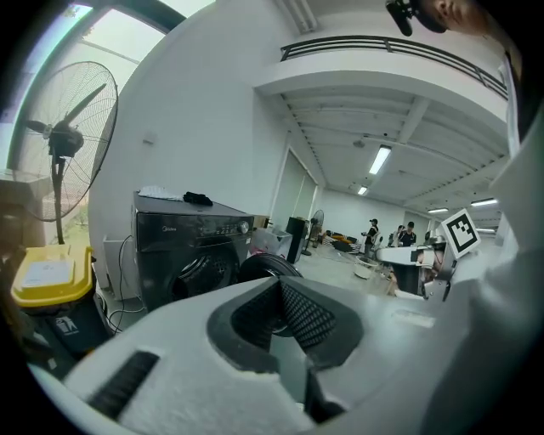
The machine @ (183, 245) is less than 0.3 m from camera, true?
no
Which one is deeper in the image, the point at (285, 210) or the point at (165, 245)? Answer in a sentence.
It would be the point at (285, 210).
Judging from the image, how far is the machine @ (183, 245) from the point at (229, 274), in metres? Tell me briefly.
Roughly 0.37 m in a straight line.
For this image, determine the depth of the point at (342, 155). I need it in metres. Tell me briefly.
Roughly 2.88 m from the viewpoint.
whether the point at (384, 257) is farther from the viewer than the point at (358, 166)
no
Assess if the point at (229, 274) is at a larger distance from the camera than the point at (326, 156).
no
